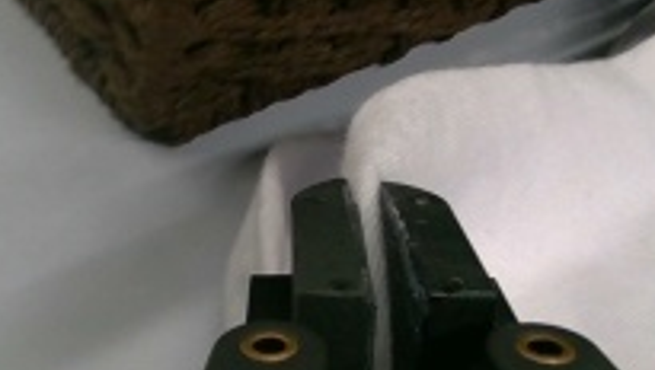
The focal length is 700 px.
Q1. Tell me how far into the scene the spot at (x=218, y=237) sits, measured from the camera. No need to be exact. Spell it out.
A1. Sixteen centimetres

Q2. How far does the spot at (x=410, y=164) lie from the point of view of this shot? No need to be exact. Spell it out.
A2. Thirteen centimetres

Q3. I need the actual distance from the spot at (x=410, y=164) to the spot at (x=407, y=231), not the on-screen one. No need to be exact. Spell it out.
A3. Four centimetres

